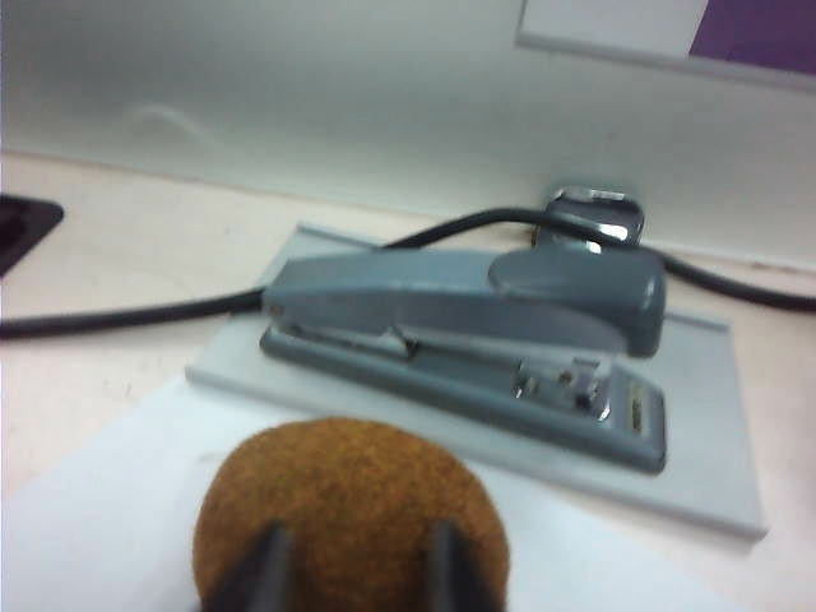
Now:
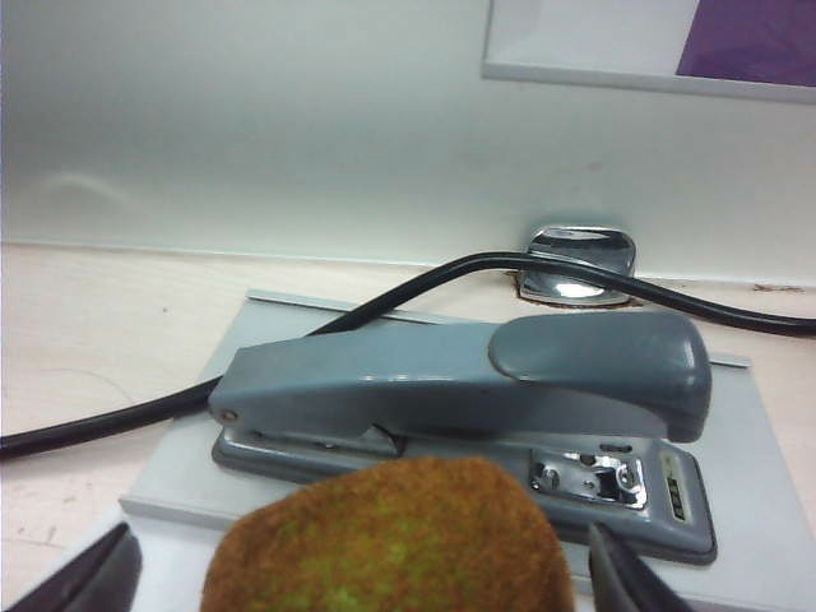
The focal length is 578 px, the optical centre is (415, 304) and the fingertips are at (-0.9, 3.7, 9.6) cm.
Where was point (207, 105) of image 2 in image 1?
[275, 54]
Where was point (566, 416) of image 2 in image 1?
[545, 329]
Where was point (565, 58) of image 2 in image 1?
[591, 32]
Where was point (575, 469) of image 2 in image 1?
[554, 384]
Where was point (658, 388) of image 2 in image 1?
[619, 306]
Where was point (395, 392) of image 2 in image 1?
[410, 298]
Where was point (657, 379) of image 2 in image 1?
[619, 299]
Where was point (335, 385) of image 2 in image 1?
[362, 289]
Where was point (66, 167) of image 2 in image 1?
[152, 101]
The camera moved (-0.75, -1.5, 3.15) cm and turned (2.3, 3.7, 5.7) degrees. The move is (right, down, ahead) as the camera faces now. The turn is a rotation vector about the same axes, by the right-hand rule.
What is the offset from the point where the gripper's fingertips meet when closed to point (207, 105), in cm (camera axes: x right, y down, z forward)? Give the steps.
Match in image 1: (275, 54)
Lens distortion: small, but there's too little parallax to triangulate reliably
Depth ≈ 20.4 cm
Right of the camera = (x - centre x) × depth / focal length = (207 - 415) × 20.4 / 578 = -7.3 cm
Down from the camera = (y - centre y) × depth / focal length = (105 - 304) × 20.4 / 578 = -7.0 cm
From the fingertips = (right, down, depth) - fingertips = (-7.3, -7.0, 20.4) - (-0.9, 3.7, 9.6) = (-6.4, -10.7, 10.8) cm
Would the fingertips close on that exact spot? no
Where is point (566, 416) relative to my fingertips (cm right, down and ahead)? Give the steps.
Match in image 1: (545, 329)
Lens distortion: small
With the camera's turn undone = (545, 329) rotated by (-2.3, -3.7, -5.7) degrees = (510, 341)
Disparity in y = 341 - 416 = -75 px
Pixels from centre = 341 - 304 = 37 px
Depth = (focal length × move down - pixels from centre × move ahead) / disparity = (578 × (-1.5) - 37 × 3.15) / (-75) = (-867 - 116.55) / (-75) = -983.55 / (-75) = 13.1 cm
Right of the camera = (x - centre x) × depth / focal length = (566 - 415) × 13.1 / 578 = 3.4 cm
Down from the camera = (y - centre y) × depth / focal length = (416 - 304) × 13.1 / 578 = 2.5 cm
From the fingertips = (right, down, depth) - fingertips = (3.4, 2.5, 13.1) - (-0.9, 3.7, 9.6) = (4.3, -1.2, 3.5) cm
Would the fingertips close on that exact spot? no
